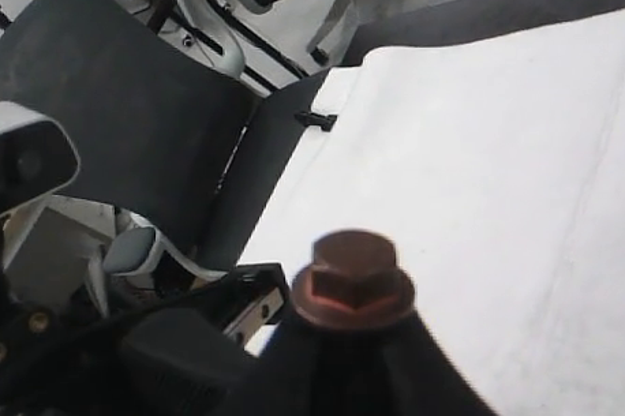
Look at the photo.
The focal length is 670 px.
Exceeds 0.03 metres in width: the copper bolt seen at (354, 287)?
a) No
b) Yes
a
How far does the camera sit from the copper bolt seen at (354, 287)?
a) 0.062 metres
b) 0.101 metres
b
